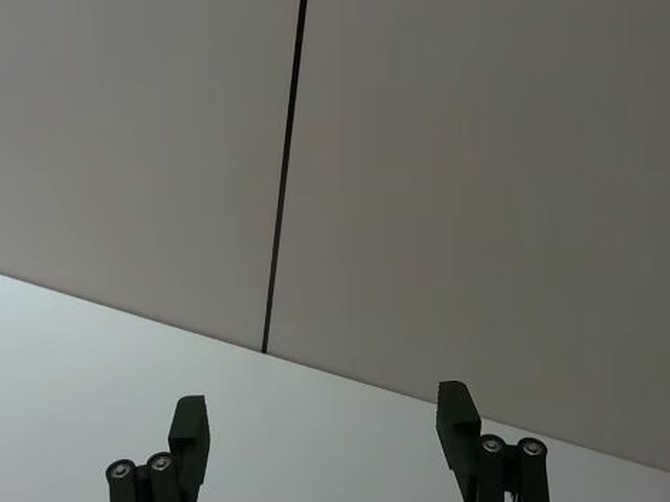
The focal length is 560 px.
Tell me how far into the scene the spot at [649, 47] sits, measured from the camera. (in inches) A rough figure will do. Close to 12 in.
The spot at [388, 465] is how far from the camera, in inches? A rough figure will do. I'd estimate 16 in.
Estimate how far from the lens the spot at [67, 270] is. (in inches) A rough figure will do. 19 in.
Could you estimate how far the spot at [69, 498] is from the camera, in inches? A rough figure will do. Roughly 14 in.
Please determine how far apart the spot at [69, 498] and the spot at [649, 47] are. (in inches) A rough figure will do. Best guess: 17 in.
